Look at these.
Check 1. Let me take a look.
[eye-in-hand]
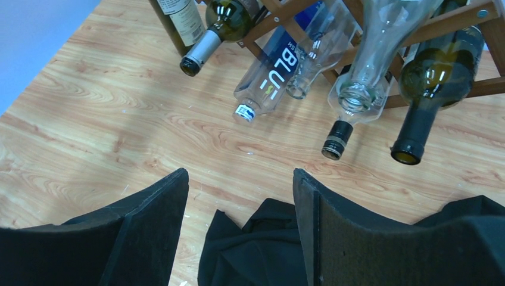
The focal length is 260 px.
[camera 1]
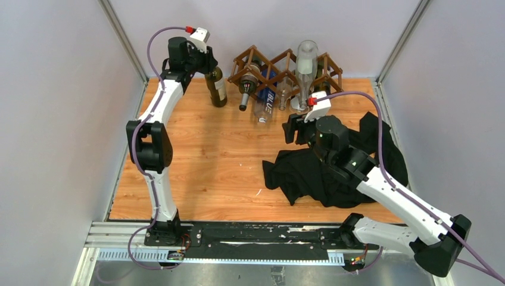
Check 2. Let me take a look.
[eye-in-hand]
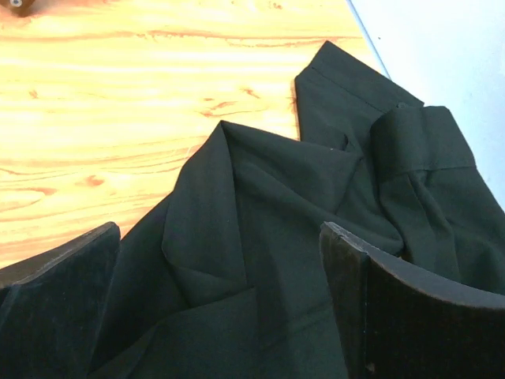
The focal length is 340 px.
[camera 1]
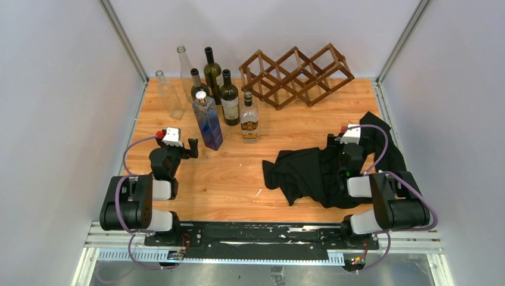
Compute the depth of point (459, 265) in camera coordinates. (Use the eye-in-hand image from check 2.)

23.8 centimetres

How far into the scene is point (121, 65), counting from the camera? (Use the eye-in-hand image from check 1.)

60.2 centimetres

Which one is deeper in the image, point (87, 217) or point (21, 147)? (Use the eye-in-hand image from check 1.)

point (21, 147)

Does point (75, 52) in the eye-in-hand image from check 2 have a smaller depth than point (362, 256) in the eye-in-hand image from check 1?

no

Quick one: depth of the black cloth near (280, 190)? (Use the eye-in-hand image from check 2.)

21.3 centimetres

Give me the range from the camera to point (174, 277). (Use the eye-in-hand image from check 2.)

18.3 centimetres

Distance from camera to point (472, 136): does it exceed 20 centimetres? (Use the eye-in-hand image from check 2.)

yes

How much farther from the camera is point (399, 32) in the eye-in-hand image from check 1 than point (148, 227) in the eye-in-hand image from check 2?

5.3 centimetres

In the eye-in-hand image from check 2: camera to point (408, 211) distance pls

24.0 centimetres

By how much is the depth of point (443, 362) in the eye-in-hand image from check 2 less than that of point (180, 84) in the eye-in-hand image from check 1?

48.8 centimetres

